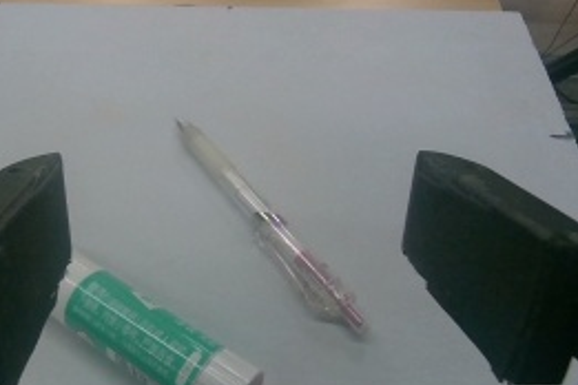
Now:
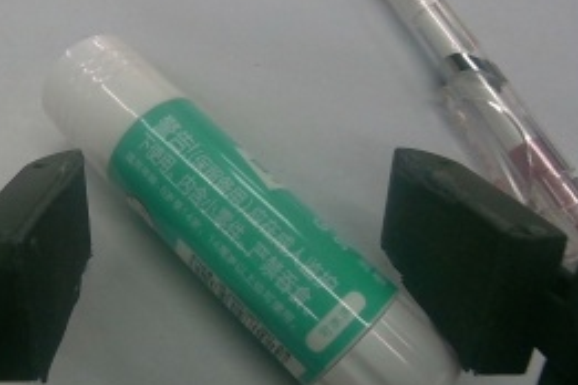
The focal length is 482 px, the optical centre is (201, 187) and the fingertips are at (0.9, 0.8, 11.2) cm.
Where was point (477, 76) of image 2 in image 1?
[269, 223]
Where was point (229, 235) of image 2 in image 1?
[130, 338]
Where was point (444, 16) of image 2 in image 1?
[249, 192]
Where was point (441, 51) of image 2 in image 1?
[251, 211]
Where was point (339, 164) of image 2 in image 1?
[203, 288]
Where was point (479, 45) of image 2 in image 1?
[270, 204]
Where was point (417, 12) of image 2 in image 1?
[235, 191]
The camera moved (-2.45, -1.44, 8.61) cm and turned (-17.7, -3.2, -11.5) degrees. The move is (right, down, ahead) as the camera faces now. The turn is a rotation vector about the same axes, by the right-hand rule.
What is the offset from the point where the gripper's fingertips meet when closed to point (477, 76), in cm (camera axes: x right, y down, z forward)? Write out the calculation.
Match in image 1: (269, 223)
Lens distortion: small
Corrected for the turn = (269, 223) rotated by (17.7, 3.2, 11.5) degrees = (305, 89)
Disparity in x = 305 - 477 = -172 px
Pixels from centre = 305 - 201 = 104 px
Depth = (focal length × move right - pixels from centre × move ahead) / disparity = (482 × (-2.45) - 104 × 8.61) / (-172) = (-1180.9 - 895.44) / (-172) = -2076.34 / (-172) = 12.1 cm
Right of the camera = (x - centre x) × depth / focal length = (477 - 201) × 12.1 / 482 = 6.9 cm
Down from the camera = (y - centre y) × depth / focal length = (76 - 187) × 12.1 / 482 = -2.8 cm
From the fingertips = (right, down, depth) - fingertips = (6.9, -2.8, 12.1) - (0.9, 0.8, 11.2) = (6.0, -3.6, 0.9) cm
Would the fingertips close on that exact spot? no
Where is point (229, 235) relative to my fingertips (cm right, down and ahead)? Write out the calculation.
Match in image 1: (130, 338)
Lens distortion: small
Corrected for the turn = (130, 338) rotated by (17.7, 3.2, 11.5) degrees = (147, 171)
Disparity in x = 147 - 229 = -82 px
Pixels from centre = 147 - 201 = -54 px
Depth = (focal length × move right - pixels from centre × move ahead) / disparity = (482 × (-2.45) - (-54) × 8.61) / (-82) = (-1180.9 - (-464.94)) / (-82) = -715.96 / (-82) = 8.7 cm
Right of the camera = (x - centre x) × depth / focal length = (229 - 201) × 8.7 / 482 = 0.5 cm
Down from the camera = (y - centre y) × depth / focal length = (235 - 187) × 8.7 / 482 = 0.9 cm
From the fingertips = (right, down, depth) - fingertips = (0.5, 0.9, 8.7) - (0.9, 0.8, 11.2) = (-0.4, 0.1, -2.5) cm
Would the fingertips close on that exact spot? yes
